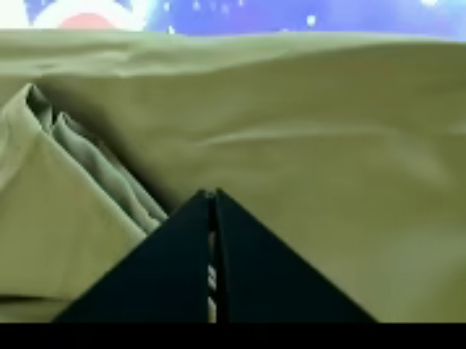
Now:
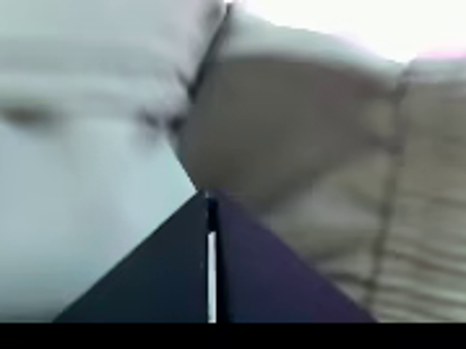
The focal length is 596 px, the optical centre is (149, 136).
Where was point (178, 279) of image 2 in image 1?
on the gripper
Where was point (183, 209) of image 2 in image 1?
on the gripper
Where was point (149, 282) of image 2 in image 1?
on the gripper
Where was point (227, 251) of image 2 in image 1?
on the gripper
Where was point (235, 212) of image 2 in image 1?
on the gripper
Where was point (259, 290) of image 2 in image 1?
on the gripper
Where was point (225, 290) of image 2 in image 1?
on the gripper
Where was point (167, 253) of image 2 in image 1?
on the gripper
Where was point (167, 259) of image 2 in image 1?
on the gripper
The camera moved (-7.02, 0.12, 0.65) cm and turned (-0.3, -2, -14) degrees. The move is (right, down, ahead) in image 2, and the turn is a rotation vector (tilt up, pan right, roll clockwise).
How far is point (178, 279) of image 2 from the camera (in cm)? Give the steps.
In image 1: it moves with the camera, so can't triangulate
Estimated depth ≈ 11.1 cm
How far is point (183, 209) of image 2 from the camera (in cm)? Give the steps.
In image 1: it moves with the camera, so can't triangulate
Estimated depth ≈ 14.8 cm
